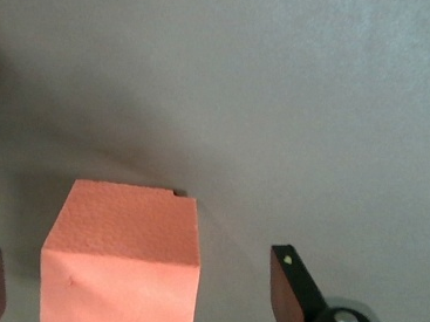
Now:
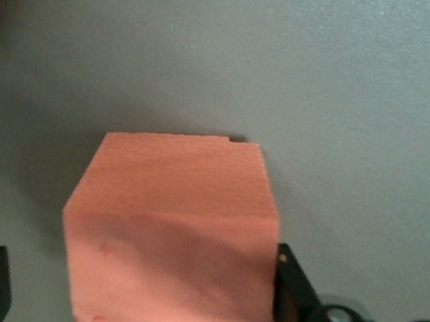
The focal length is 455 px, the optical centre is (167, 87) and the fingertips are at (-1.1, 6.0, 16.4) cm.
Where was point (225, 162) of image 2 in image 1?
[167, 214]
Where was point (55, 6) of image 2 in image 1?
[15, 81]
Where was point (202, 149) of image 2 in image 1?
[150, 201]
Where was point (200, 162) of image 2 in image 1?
[148, 213]
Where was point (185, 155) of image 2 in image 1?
[137, 206]
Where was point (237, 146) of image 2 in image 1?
[178, 200]
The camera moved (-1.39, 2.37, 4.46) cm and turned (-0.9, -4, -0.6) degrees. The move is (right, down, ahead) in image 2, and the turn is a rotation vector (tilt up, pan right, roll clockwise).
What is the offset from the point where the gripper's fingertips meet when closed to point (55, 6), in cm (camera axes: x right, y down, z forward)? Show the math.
Same point in image 1: (15, 81)
Lens distortion: small
Without the rotation = (15, 81) rotated by (0.9, 4, 0.6) degrees = (50, 73)
Shift in y = 73 - 6 = 67 px
Pixels from centre = 73 - 87 = -14 px
Depth = (focal length * move down - pixels from centre * move ahead) / shift = (455 * 2.37 - (-14) * 4.46) / 67 = (1078.35 - (-62.44)) / 67 = 1140.79 / 67 = 17.0 cm
Right of the camera = (x - centre x) * depth / focal length = (55 - 167) * 17.0 / 455 = -4.2 cm
Down from the camera = (y - centre y) * depth / focal length = (6 - 87) * 17.0 / 455 = -3.0 cm
Offset = (right, down, depth) - fingertips = (-4.2, -3.0, 17.0) - (-1.1, 6.0, 16.4) = (-3.1, -9.0, 0.6) cm
Between the fingers? no
